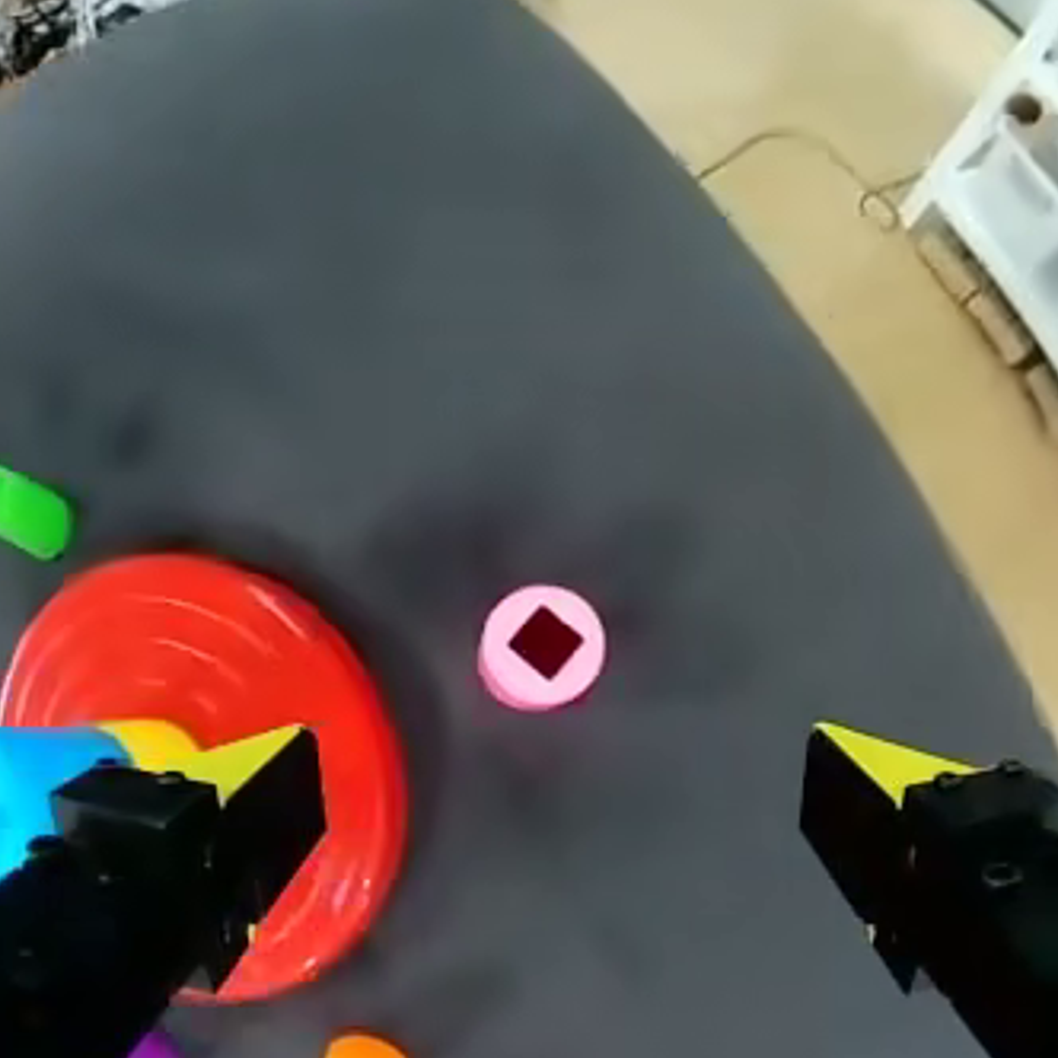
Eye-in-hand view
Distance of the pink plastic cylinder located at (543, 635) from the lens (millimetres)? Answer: ~193 mm.
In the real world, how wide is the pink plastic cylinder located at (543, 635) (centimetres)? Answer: ~3.6 cm.
